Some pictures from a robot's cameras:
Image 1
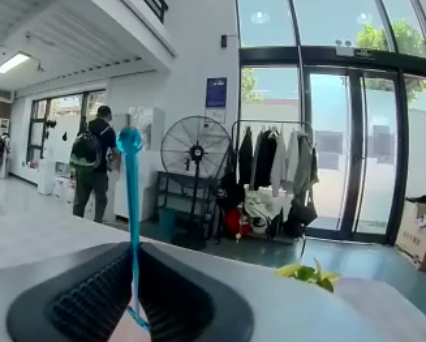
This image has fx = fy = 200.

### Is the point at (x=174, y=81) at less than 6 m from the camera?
Yes.

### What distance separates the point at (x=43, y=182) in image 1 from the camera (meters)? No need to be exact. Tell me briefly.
Roughly 3.3 m.

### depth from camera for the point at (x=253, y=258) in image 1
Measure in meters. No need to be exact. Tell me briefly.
That's 2.2 m.

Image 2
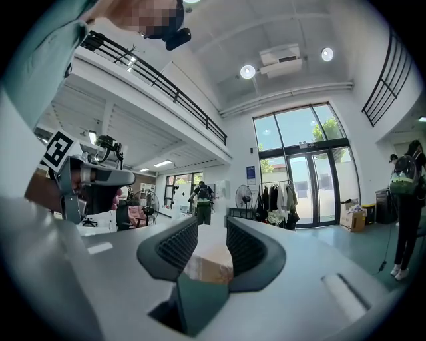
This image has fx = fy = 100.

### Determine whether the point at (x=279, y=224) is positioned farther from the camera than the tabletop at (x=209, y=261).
Yes.

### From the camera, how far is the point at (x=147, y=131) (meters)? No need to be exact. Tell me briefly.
2.3 m from the camera.

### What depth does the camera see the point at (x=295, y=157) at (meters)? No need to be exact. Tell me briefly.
I'd estimate 2.8 m.

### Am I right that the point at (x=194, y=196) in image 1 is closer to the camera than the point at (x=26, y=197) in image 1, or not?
Yes.

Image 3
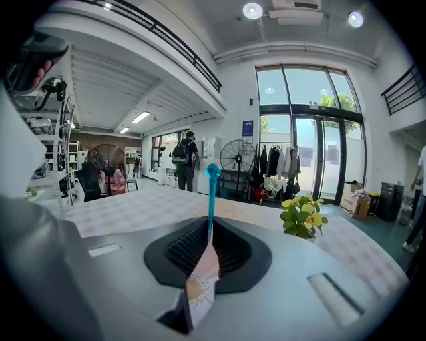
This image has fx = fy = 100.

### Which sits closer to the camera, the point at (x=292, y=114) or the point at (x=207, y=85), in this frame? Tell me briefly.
The point at (x=207, y=85), it seems.

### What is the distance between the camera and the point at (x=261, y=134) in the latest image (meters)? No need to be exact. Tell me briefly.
2.6 m from the camera.

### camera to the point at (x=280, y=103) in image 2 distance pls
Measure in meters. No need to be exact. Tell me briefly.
It's 3.1 m away.

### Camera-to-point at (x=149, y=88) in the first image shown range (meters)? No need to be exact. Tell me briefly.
3.0 m.

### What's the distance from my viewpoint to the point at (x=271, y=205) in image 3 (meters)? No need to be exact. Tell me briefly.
2.1 m, roughly.

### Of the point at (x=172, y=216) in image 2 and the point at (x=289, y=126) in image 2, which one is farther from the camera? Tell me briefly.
The point at (x=172, y=216) in image 2.

